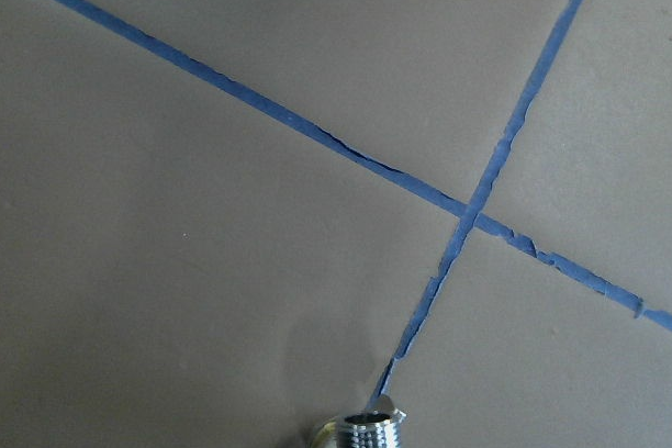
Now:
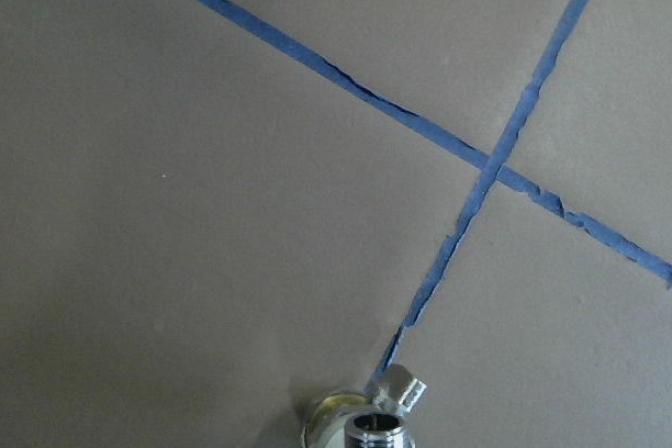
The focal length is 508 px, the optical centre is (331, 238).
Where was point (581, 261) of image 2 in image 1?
[553, 296]
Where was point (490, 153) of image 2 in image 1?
[467, 202]
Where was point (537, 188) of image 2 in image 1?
[511, 232]
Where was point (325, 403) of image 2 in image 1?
[325, 428]
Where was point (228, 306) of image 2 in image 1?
[241, 345]
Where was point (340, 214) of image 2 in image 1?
[336, 261]
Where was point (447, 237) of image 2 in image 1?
[431, 278]
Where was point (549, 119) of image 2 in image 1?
[520, 169]
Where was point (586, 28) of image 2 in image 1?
[552, 86]
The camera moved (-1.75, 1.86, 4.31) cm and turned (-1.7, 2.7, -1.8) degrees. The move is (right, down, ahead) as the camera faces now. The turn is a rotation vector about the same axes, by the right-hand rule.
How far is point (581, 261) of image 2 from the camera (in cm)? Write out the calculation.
In image 1: (553, 296)
Lens distortion: small
Without the rotation = (553, 296) rotated by (1.7, -2.7, 1.8) degrees = (523, 286)
Shift in x = 523 - 581 = -58 px
Pixels from centre = 523 - 331 = 192 px
Depth = (focal length * move right - pixels from centre * move ahead) / shift = (508 * (-1.75) - 192 * 4.31) / (-58) = (-889 - 827.52) / (-58) = -1716.52 / (-58) = 29.6 cm
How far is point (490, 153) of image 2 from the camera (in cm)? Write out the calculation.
In image 1: (467, 202)
Lens distortion: small
Without the rotation = (467, 202) rotated by (1.7, -2.7, 1.8) degrees = (443, 191)
Shift in x = 443 - 490 = -47 px
Pixels from centre = 443 - 331 = 112 px
Depth = (focal length * move right - pixels from centre * move ahead) / shift = (508 * (-1.75) - 112 * 4.31) / (-47) = (-889 - 482.72) / (-47) = -1371.72 / (-47) = 29.2 cm
